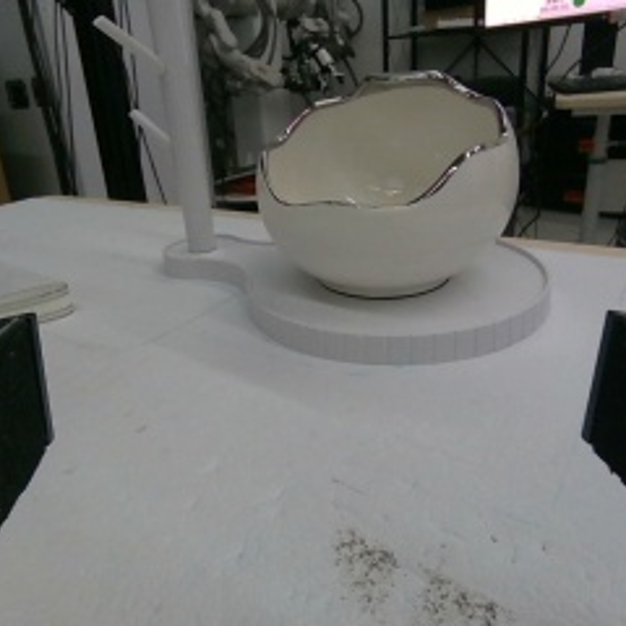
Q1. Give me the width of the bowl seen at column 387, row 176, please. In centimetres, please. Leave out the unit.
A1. 12.2

